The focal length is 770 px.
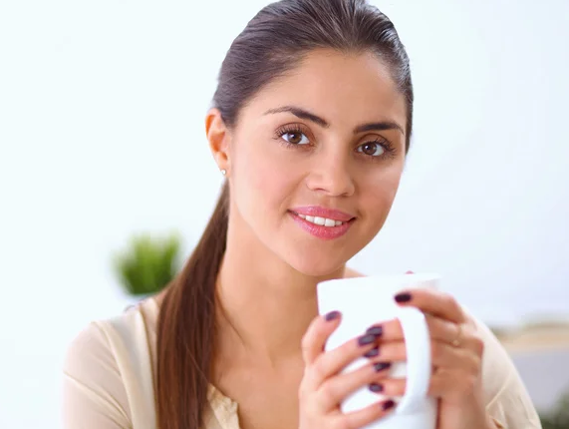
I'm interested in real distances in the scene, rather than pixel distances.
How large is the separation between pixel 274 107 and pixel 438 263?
7.12 feet

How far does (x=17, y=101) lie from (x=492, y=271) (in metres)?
2.02

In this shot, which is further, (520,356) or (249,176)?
(520,356)

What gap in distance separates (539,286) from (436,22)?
1188mm

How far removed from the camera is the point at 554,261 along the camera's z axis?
329 centimetres

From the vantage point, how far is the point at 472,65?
3.19m

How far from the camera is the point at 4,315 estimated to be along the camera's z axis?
9.59ft

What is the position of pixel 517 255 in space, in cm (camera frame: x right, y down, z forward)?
(99, 18, 325)

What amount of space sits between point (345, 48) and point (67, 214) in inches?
80.3

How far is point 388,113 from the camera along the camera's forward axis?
114 cm

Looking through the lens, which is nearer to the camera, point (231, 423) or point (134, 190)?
point (231, 423)

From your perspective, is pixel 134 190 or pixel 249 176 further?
pixel 134 190

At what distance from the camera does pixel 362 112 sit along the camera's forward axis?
1105 mm

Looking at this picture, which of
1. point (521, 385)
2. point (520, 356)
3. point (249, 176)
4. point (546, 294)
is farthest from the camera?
point (546, 294)

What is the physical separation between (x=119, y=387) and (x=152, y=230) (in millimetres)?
1745

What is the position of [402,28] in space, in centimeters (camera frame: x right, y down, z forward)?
(47, -74, 304)

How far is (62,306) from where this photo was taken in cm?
298

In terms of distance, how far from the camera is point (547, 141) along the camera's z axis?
3.26m

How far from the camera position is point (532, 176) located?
3.27 meters

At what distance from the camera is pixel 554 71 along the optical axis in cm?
328

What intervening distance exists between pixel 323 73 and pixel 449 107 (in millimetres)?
2174

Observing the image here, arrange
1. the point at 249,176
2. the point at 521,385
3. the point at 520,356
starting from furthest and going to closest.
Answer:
the point at 520,356 → the point at 521,385 → the point at 249,176

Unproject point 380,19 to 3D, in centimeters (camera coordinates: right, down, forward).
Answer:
(16, -32, 125)
